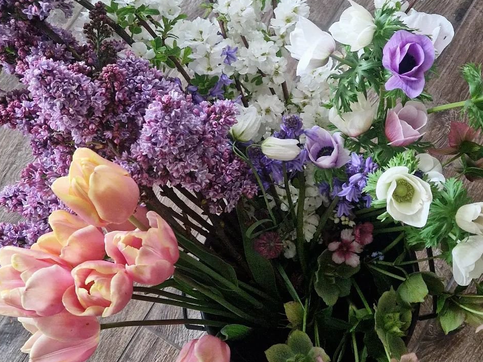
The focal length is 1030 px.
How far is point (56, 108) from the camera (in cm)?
79.2
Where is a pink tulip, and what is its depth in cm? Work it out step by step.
Location: (97, 188)
Edge pixels: (69, 171), (133, 211)
Apparent span = √((133 − 69)² + (211 − 171)²) = 75 px
Actual span ≈ 5.5 cm
Distance = focal length × actual span ÷ apparent span = 1030 × 5.5 ÷ 75 = 75.5 cm
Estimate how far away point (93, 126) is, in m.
0.803
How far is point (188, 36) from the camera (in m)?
0.906
